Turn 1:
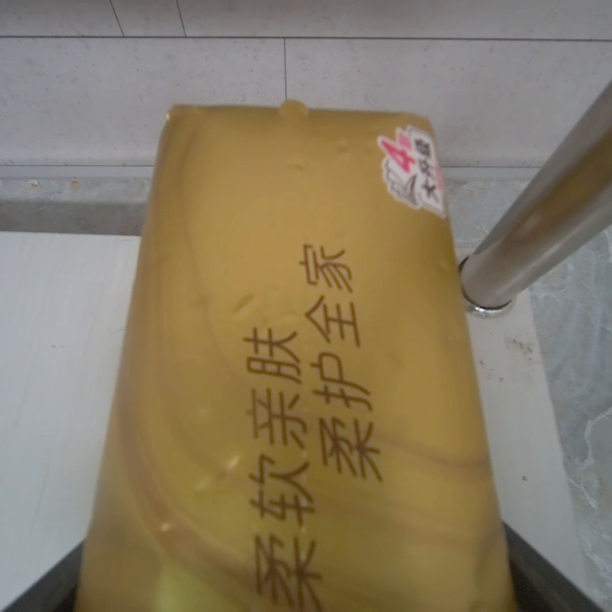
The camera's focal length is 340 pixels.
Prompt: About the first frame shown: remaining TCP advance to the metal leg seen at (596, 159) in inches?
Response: 1.4 in

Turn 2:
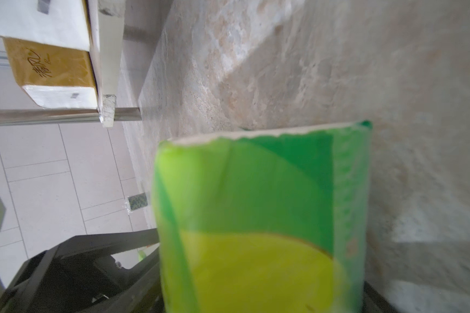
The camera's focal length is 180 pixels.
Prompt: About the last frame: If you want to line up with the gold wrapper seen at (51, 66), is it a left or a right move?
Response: left

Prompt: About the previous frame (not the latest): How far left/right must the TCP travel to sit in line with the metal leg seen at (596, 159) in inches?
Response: 3.0 in right

